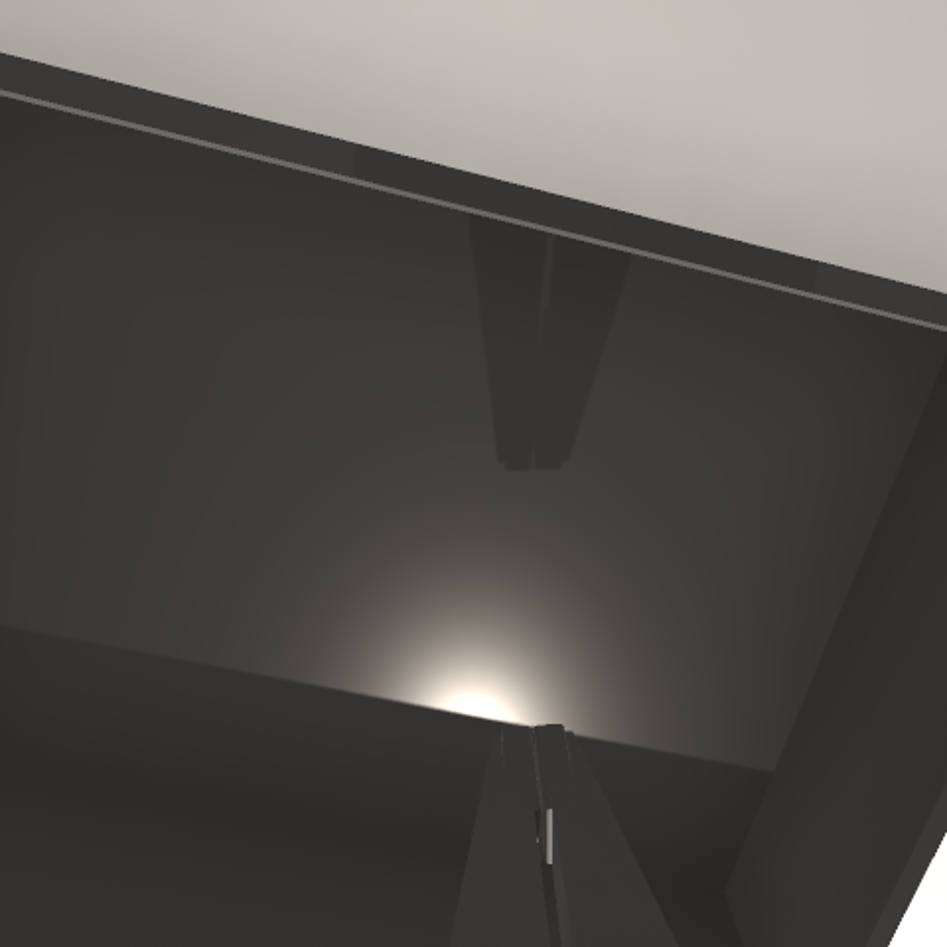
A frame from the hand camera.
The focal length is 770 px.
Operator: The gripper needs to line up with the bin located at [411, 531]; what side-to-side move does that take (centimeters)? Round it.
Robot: 3 cm to the left
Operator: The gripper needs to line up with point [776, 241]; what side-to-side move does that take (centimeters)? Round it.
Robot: 7 cm to the right
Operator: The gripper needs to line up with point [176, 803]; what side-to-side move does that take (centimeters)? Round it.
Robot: 11 cm to the left
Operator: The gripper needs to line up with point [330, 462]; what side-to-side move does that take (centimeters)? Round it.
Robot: 5 cm to the left
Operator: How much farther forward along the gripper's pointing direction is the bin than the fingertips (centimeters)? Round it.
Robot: 6 cm
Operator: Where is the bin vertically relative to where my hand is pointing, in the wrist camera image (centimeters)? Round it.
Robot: 3 cm up
